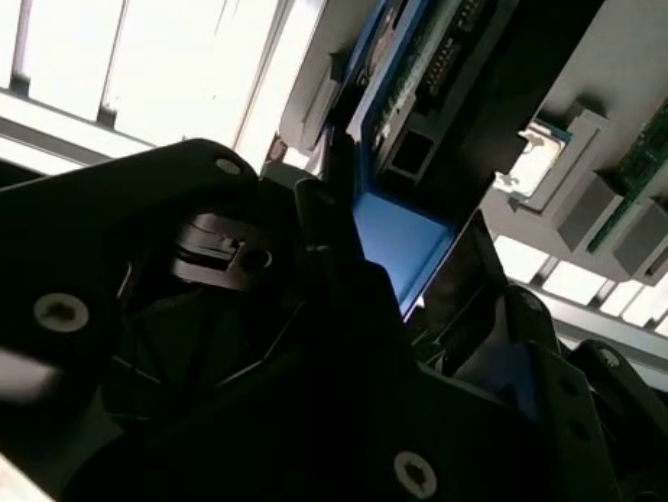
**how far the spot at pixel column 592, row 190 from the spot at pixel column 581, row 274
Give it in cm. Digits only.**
6.3

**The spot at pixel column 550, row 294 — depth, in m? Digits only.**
0.322

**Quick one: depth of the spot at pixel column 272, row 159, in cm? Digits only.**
28.3

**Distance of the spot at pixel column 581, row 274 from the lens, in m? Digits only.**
0.313

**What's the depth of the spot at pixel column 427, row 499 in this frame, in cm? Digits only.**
6.3

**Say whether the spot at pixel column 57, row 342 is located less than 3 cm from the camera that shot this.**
No.

